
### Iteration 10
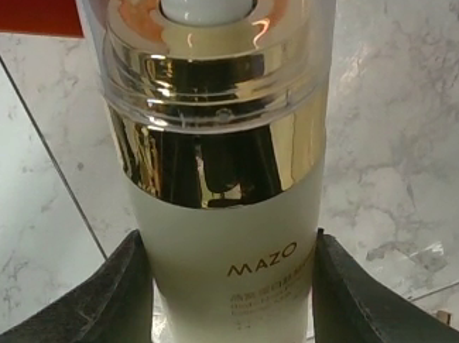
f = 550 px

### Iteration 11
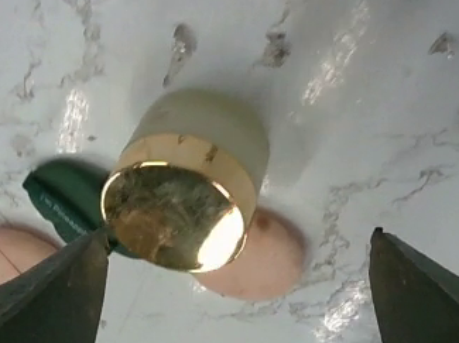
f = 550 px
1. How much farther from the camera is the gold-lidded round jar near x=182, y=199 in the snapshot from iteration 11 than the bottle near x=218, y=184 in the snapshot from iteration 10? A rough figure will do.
3 in

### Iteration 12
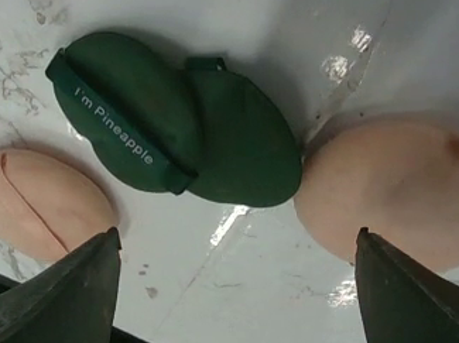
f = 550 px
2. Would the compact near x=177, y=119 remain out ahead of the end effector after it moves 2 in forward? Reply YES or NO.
NO

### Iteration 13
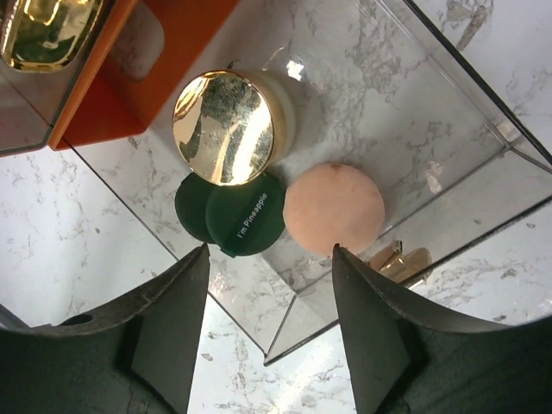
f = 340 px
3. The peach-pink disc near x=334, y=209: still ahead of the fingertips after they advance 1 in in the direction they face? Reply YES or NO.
YES
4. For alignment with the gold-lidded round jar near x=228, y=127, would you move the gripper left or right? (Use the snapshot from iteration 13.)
Left
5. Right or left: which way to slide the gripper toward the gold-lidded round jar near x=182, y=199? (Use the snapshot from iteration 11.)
Left
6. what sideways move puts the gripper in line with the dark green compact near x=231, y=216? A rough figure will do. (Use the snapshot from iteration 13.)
Left 1 in
